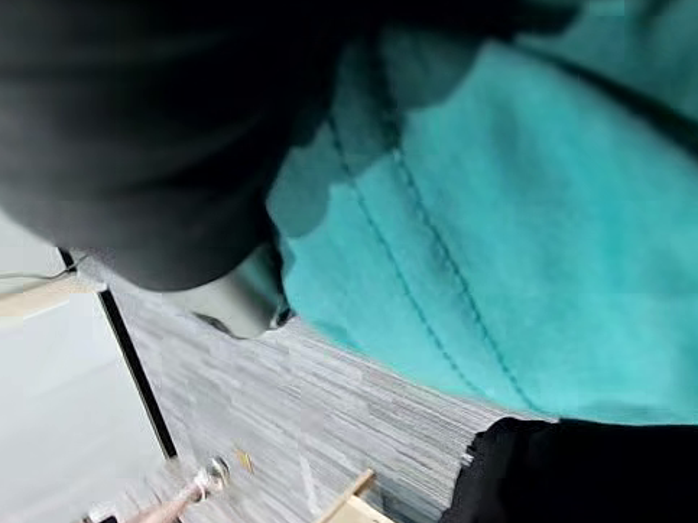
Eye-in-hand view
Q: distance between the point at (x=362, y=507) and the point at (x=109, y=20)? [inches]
Looks like 50.3 inches.
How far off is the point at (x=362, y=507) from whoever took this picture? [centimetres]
114.4 centimetres, roughly.
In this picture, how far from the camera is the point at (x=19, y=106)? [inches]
Approximately 3.6 inches.
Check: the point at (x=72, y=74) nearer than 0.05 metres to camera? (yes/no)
no
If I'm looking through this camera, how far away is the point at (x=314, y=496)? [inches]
It's about 61.3 inches away.
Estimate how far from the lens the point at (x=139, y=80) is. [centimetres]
The point at (x=139, y=80) sits about 9.3 centimetres away.
